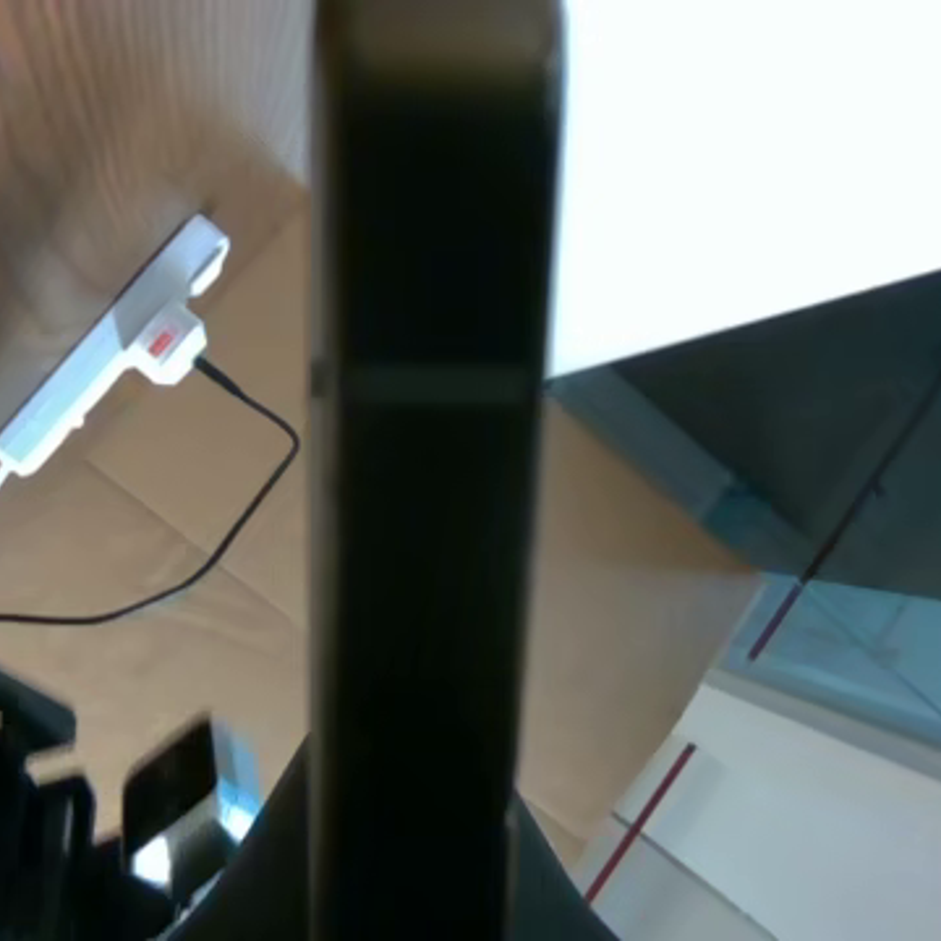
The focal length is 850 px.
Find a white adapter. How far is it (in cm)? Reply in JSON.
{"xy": [147, 338], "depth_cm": 54.8}
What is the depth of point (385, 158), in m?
0.04
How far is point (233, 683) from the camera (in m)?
0.99
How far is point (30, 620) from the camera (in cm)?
96.8
